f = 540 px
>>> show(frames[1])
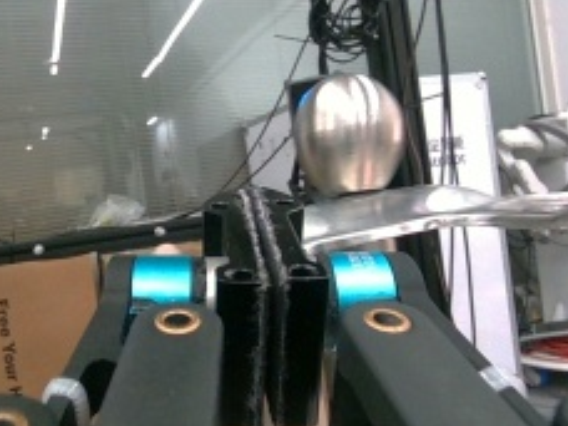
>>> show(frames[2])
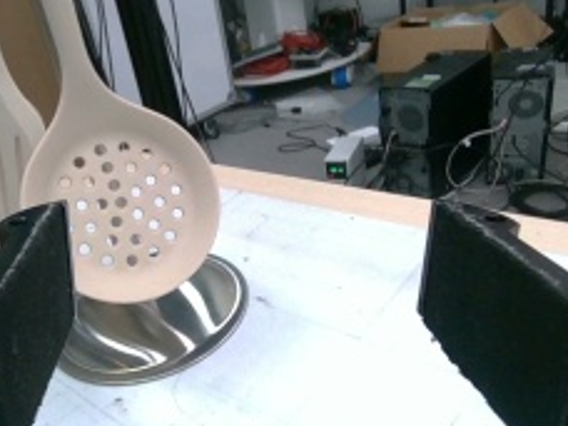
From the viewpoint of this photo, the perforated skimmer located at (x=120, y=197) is 0.28 m away.
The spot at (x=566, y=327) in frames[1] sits 2.71 m from the camera.
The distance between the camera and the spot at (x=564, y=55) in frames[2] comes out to 2.70 m.
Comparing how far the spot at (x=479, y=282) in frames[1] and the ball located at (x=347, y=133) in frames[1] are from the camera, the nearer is the ball located at (x=347, y=133) in frames[1].
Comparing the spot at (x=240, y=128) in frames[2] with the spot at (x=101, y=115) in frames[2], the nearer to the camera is the spot at (x=101, y=115) in frames[2].
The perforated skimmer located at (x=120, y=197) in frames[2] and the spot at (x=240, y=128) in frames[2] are 2.42 m apart.
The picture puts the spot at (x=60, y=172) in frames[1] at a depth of 2.57 m.
